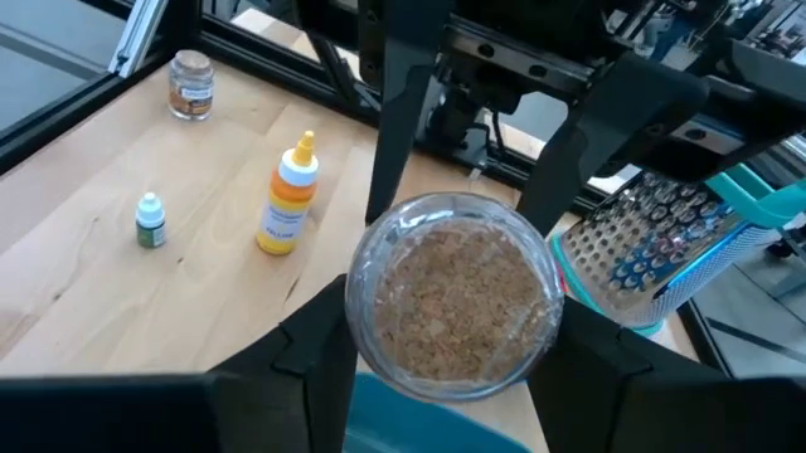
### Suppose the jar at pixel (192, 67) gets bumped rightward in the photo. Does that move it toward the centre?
yes

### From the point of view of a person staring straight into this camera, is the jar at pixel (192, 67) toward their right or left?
right

